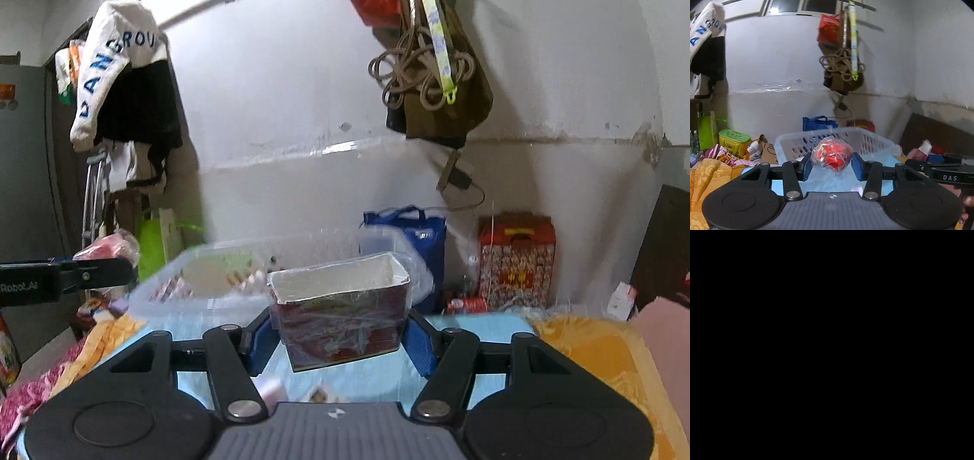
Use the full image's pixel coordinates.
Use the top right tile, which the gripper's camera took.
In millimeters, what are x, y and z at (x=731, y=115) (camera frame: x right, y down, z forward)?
(-825, -83, 858)

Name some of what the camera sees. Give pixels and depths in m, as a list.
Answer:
- slatted basket [876,141]: 0.377 m
- yellow-green tub [734,143]: 0.772 m

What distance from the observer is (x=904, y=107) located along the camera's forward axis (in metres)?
1.219

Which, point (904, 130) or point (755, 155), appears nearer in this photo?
point (755, 155)

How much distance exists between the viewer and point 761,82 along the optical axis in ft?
2.839

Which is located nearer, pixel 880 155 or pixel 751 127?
pixel 880 155

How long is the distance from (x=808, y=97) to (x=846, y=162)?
3.012 ft

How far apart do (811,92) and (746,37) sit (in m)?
0.746

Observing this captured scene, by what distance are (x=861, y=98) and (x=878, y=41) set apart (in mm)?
583

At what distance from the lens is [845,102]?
104.8cm

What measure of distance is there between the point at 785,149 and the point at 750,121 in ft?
2.605

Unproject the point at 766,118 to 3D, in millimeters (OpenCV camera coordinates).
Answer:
(-507, -59, 946)

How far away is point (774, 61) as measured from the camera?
84.9cm

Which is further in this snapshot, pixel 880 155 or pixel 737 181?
pixel 880 155

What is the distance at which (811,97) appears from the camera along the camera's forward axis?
993 millimetres

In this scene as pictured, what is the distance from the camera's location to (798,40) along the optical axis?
842 millimetres

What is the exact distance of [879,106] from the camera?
115.2 centimetres

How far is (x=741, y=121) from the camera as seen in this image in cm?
89.6
